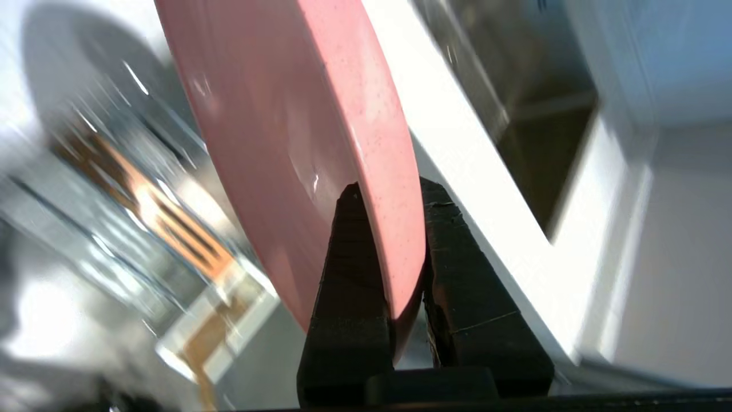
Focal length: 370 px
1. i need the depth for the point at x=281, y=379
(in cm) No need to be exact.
57 centimetres
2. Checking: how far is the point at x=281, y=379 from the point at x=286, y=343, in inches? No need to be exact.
2 inches
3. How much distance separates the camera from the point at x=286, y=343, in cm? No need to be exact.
59 centimetres
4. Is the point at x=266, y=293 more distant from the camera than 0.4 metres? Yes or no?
yes
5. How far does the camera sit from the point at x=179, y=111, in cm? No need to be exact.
52 centimetres
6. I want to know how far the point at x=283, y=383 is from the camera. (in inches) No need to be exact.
22 inches
